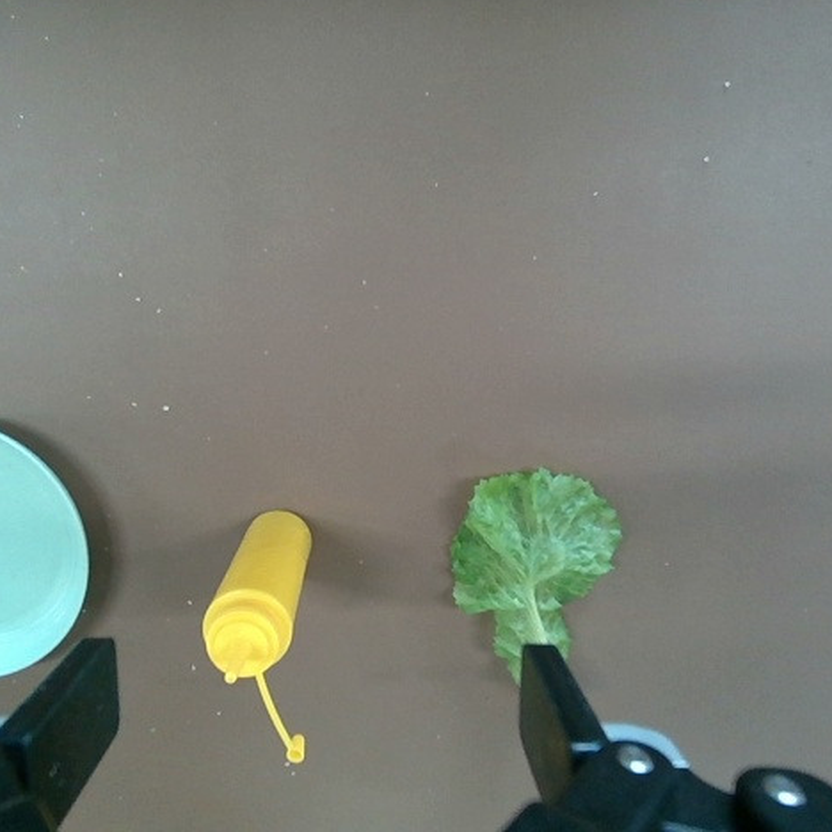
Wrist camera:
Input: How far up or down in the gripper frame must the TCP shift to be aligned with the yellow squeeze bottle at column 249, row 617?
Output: 69 mm down.
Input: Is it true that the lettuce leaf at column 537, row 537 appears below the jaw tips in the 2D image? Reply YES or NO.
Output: NO.
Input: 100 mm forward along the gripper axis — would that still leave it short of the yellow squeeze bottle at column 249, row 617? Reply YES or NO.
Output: YES.
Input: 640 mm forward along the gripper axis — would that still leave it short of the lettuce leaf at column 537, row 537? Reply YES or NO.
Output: NO.
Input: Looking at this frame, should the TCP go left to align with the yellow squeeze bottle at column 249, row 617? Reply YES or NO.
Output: YES.
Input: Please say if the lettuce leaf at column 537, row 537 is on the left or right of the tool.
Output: Right.
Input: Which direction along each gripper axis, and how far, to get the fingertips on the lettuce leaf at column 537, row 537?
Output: 128 mm right / 64 mm down / 299 mm forward.
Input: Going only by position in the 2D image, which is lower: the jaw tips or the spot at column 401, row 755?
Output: The spot at column 401, row 755.
